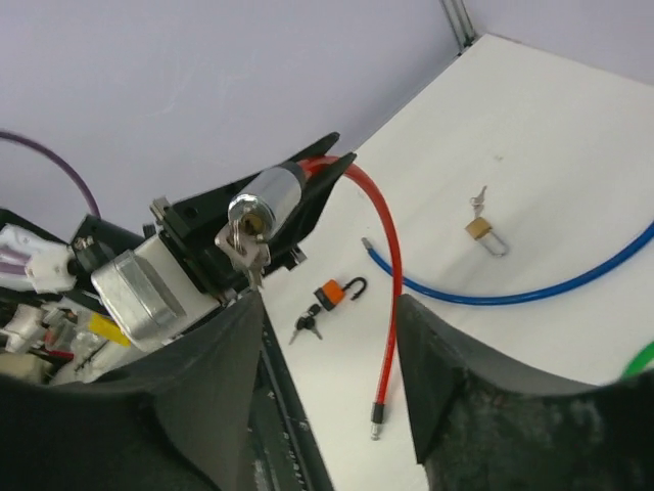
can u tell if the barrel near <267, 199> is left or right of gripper left
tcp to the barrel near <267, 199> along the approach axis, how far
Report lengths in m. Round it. 0.05
